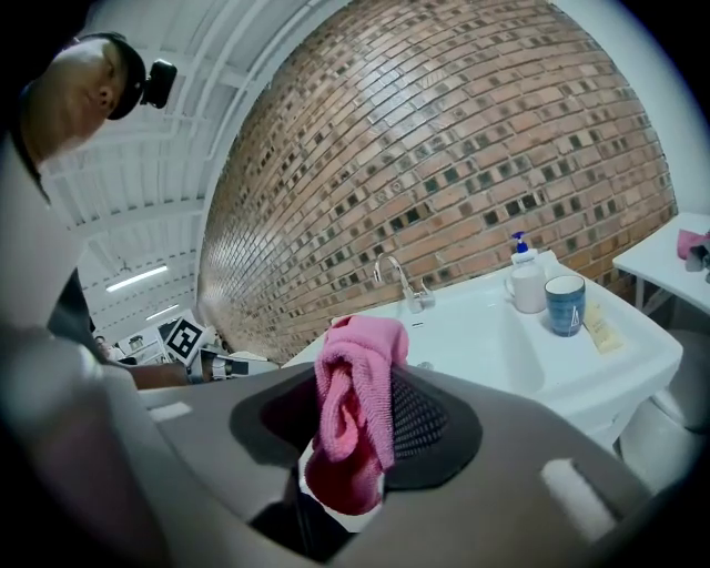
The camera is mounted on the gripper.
From this vantage point, how far off is pixel (222, 297)?
216.8 centimeters

hey which is further back, pixel (413, 172) or pixel (353, 350)
pixel (413, 172)

Compute the norm of the vector from pixel (411, 357) to pixel (201, 301).
560.2 centimeters

